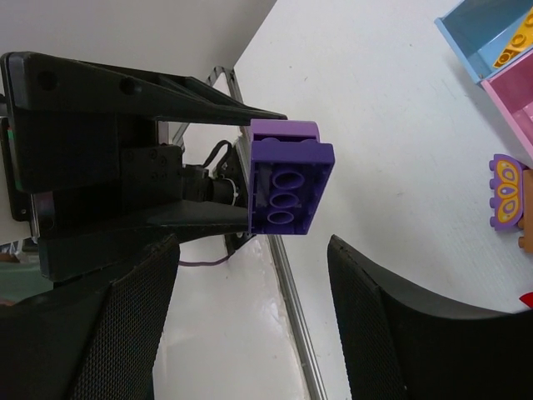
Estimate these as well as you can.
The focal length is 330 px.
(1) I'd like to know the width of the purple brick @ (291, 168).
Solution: 1.2 in
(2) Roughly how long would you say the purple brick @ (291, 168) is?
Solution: 2.2 in
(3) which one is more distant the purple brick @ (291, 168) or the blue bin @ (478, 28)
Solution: the blue bin
